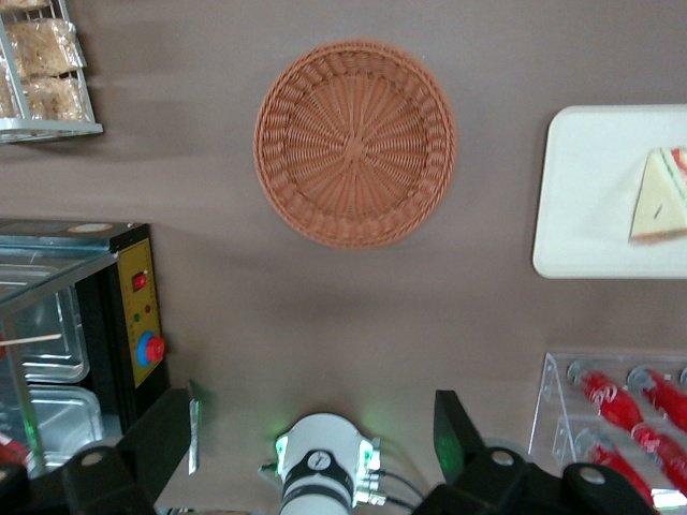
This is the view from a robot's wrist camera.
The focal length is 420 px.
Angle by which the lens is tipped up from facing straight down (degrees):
17°
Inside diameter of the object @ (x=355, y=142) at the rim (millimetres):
274 millimetres
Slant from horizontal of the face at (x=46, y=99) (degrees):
14°
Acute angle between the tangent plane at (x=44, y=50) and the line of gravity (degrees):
88°
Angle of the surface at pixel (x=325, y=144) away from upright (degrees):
90°
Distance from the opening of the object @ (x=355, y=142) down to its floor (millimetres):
47 millimetres
